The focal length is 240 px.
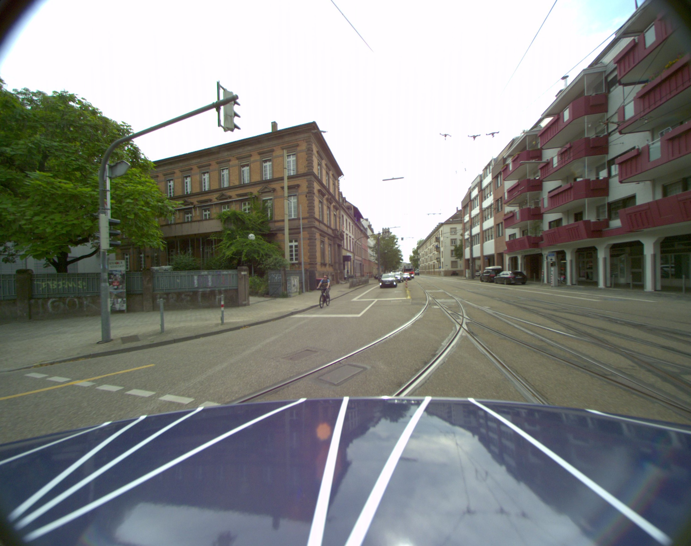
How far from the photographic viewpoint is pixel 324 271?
25487mm

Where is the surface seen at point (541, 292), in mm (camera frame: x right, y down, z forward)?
(14176, 1190, 17726)

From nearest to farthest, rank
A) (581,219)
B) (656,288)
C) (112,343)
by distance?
(112,343) → (656,288) → (581,219)

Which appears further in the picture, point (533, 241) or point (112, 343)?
point (533, 241)

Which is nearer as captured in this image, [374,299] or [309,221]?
[374,299]

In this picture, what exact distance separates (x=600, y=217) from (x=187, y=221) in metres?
37.9

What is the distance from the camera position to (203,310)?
36.7 ft

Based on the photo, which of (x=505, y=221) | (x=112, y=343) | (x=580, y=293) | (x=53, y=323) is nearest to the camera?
(x=112, y=343)

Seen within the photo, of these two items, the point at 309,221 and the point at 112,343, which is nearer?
the point at 112,343

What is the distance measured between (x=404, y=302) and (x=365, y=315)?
4.41 metres

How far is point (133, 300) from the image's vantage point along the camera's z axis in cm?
1017

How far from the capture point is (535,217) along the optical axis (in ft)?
76.5

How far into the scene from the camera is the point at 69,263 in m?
19.0

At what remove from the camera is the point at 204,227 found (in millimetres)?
23265

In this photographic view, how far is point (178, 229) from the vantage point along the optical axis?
24350 mm

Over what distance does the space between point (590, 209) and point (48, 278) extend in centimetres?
3069

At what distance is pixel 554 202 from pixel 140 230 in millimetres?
26283

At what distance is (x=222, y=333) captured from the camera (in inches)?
296

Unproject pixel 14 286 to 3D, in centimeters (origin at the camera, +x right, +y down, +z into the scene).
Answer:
(-1213, 40, 885)

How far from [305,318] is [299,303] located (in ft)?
14.9

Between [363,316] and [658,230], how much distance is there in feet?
52.6

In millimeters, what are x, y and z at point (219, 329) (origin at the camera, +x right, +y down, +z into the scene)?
(-4353, 1833, 8270)

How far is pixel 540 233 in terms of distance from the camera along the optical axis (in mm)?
23329
